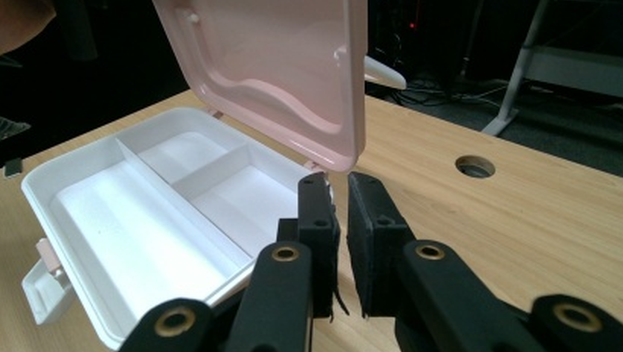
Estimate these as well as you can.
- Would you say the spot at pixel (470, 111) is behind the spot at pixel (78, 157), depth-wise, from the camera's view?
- yes
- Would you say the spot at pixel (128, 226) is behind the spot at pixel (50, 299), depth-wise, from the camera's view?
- yes
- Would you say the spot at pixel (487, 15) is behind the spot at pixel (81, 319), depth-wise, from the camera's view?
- yes
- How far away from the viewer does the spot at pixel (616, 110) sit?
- 169.5 centimetres
